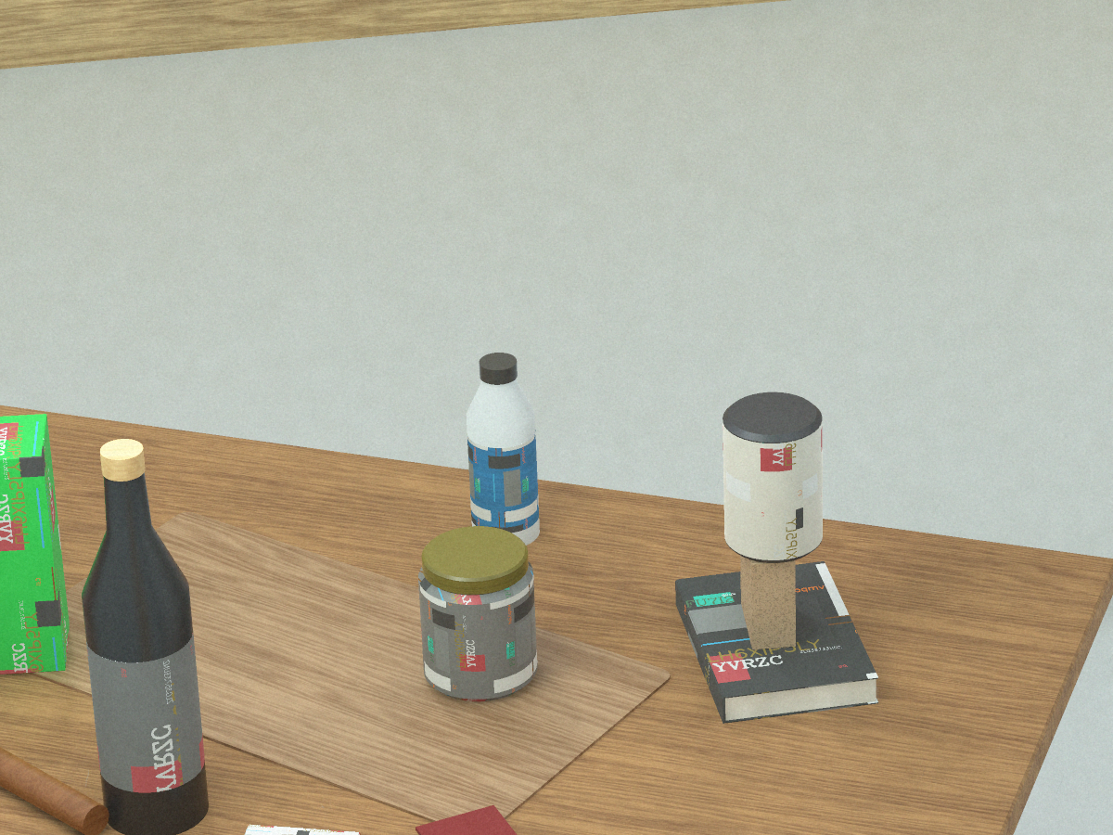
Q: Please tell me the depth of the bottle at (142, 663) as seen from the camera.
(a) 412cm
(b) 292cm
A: b
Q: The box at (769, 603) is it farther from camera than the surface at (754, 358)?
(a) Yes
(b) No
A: b
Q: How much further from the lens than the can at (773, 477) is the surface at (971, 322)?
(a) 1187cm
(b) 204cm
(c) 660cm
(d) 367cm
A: b
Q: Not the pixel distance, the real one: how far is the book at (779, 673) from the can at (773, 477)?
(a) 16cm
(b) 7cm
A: a
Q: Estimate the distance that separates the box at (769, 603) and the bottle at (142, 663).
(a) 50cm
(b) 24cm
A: a
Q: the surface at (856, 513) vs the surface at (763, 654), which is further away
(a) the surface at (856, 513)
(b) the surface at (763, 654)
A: a
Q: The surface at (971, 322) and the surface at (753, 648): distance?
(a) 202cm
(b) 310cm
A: a
